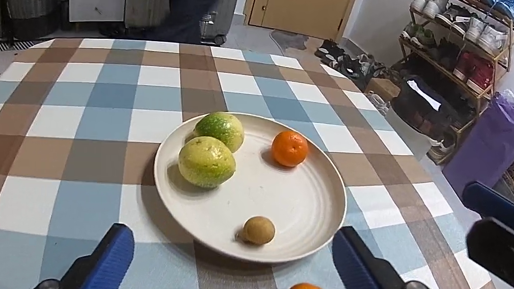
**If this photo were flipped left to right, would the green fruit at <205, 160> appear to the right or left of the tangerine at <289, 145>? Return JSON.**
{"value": "right"}

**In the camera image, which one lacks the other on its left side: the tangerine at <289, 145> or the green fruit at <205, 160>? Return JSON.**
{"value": "the green fruit"}

